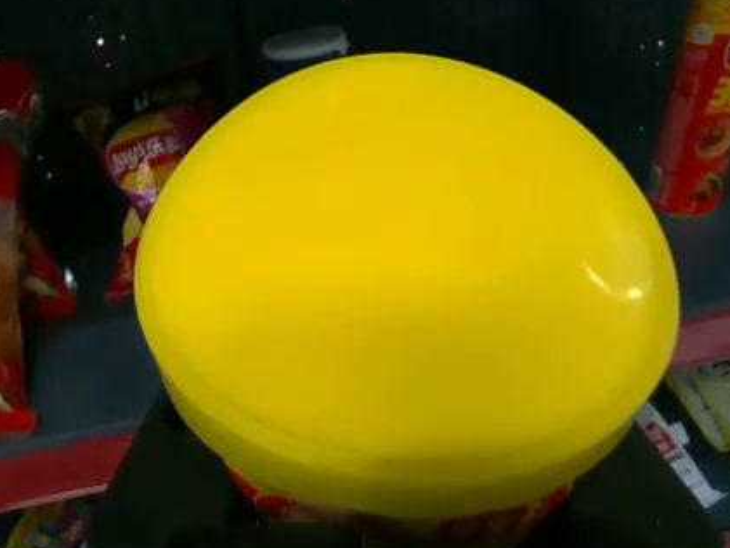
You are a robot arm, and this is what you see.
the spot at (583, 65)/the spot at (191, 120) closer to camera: The spot at (191, 120)
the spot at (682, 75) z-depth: 527 millimeters
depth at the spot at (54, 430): 398 millimeters
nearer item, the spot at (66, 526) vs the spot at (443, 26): The spot at (443, 26)
